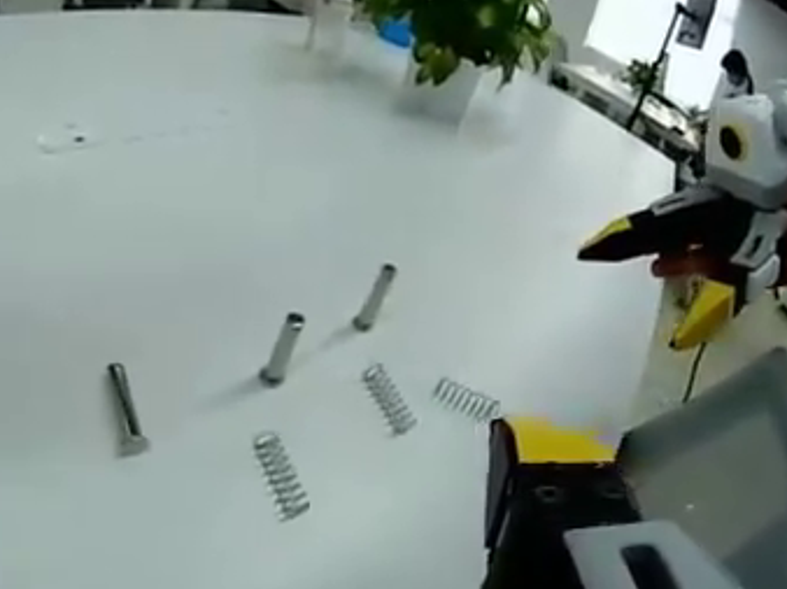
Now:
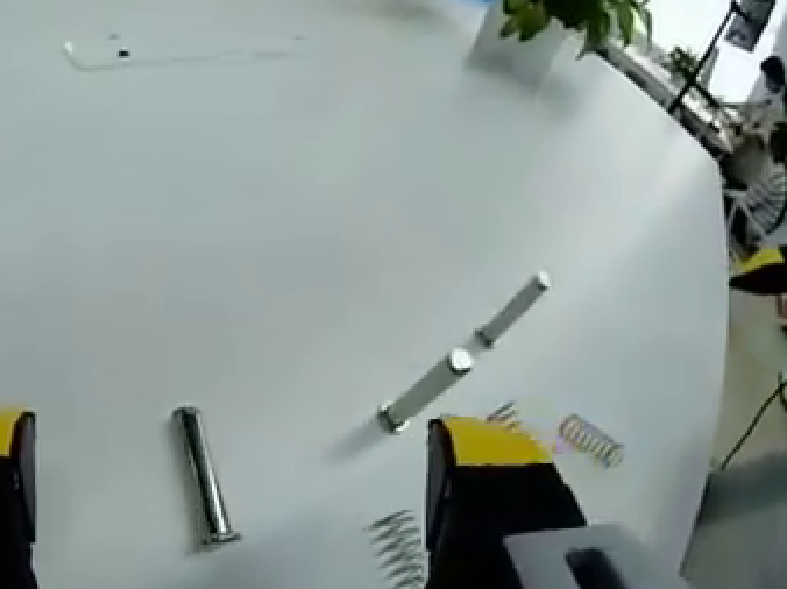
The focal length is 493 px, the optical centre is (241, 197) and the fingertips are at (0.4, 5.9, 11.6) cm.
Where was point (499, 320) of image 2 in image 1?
[369, 305]
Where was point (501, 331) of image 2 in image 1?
[374, 316]
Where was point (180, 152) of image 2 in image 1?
[124, 208]
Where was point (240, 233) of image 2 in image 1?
[167, 259]
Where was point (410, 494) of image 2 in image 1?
[286, 426]
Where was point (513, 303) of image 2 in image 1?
[376, 289]
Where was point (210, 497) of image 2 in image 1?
[133, 417]
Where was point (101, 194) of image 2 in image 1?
[64, 239]
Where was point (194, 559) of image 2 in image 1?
[118, 461]
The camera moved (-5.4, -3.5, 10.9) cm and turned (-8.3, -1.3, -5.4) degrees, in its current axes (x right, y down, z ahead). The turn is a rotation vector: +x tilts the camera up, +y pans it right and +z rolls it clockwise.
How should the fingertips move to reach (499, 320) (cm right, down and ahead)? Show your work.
Match in image 1: (369, 305)
Lens distortion: too large to triangulate
Estimated depth ≈ 25.4 cm
Right of the camera ≈ 15.1 cm
Down from the camera ≈ 7.1 cm
Offset = (right, down, depth) − fingertips = (15.1, 7.1, 25.4) − (0.4, 5.9, 11.6) = (14.7, 1.2, 13.8) cm
Between the fingers? no
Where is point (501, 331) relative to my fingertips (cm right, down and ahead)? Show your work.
Match in image 1: (374, 316)
Lens distortion: too large to triangulate
Estimated depth ≈ 25.6 cm
Right of the camera ≈ 15.4 cm
Down from the camera ≈ 7.9 cm
Offset = (right, down, depth) − fingertips = (15.4, 7.9, 25.6) − (0.4, 5.9, 11.6) = (15.0, 2.0, 14.0) cm
Between the fingers? no
